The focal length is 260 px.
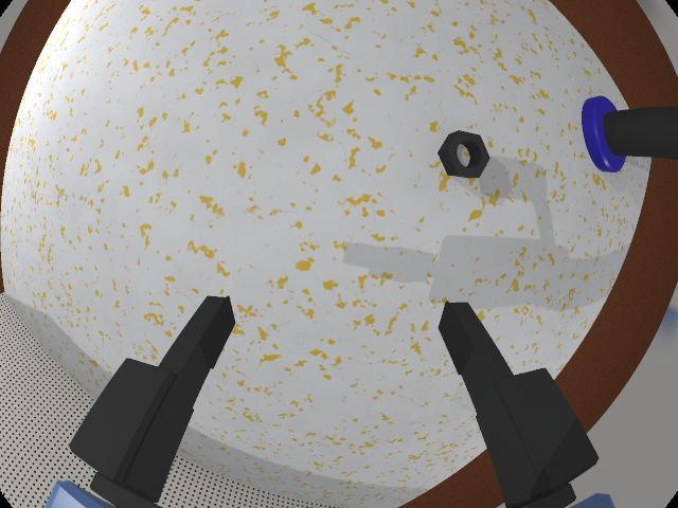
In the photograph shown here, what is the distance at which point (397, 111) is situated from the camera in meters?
0.163

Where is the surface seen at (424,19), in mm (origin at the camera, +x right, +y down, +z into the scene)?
(70, -193, 141)

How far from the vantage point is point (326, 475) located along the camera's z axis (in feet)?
0.881

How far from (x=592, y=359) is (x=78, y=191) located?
9.117 feet

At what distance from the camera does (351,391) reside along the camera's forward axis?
22.2 centimetres

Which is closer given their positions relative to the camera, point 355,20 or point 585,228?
point 355,20

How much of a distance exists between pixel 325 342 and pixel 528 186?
0.735 feet

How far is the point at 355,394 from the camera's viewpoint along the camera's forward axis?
22.4 centimetres

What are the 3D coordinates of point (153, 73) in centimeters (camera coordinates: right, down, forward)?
(-16.0, -15.5, 14.1)

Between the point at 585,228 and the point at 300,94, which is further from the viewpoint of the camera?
the point at 585,228

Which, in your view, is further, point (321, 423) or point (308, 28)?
point (321, 423)

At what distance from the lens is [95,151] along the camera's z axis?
0.153 metres

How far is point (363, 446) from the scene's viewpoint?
0.817 ft

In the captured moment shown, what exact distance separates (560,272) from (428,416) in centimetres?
21.7

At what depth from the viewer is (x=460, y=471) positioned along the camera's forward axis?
147.2 cm

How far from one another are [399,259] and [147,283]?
0.220 meters

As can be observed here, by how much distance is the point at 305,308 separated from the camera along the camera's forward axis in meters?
0.198

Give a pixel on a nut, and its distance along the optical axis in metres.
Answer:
[474, 151], 0.164 metres
